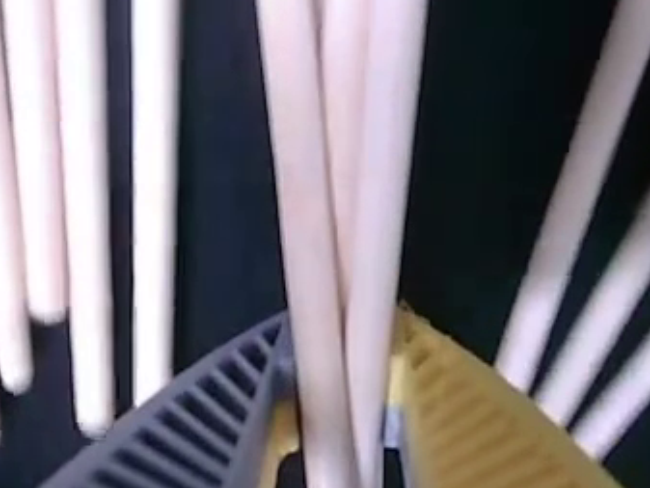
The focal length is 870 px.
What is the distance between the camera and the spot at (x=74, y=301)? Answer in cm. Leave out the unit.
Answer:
13.4
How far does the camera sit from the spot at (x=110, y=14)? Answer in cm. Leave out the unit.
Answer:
11.1
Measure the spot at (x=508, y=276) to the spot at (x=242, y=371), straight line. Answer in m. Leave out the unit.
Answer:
0.045
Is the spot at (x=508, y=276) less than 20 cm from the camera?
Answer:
Yes
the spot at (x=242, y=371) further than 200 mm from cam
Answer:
No
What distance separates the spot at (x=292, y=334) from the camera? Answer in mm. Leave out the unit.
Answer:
120
